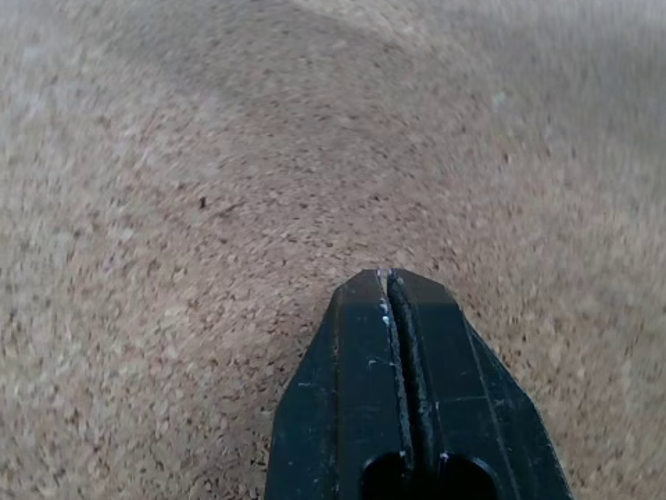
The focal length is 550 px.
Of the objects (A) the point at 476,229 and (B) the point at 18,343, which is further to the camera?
(A) the point at 476,229

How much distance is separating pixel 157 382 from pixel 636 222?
0.379 ft

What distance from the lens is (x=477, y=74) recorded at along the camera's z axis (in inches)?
6.54

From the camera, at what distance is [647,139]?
0.154 meters

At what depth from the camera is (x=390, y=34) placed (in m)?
0.175

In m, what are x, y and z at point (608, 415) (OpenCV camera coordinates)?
(0.052, 0.031, 0.102)

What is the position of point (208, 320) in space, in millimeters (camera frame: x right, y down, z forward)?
(-24, 14, 106)

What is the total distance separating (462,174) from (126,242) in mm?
81

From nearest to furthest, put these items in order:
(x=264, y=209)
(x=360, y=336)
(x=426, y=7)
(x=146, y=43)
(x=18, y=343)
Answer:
(x=360, y=336) < (x=18, y=343) < (x=264, y=209) < (x=146, y=43) < (x=426, y=7)

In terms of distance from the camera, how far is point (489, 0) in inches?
7.73

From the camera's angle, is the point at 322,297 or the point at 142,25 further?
the point at 142,25

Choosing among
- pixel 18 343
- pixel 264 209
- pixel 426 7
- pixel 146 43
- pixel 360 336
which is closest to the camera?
pixel 360 336

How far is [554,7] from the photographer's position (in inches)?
7.82

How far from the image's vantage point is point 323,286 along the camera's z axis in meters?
0.113

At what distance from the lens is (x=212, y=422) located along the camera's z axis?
9.4cm

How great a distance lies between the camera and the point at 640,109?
0.538 ft

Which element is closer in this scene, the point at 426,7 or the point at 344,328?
the point at 344,328

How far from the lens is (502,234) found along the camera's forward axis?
0.127 metres

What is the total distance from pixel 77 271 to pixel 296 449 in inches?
2.70

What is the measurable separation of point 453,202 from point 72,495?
0.097m

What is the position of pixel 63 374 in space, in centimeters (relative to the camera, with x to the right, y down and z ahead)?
(-4.8, 2.2, 9.7)

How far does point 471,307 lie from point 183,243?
6.2cm

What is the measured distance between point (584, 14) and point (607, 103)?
0.180 ft
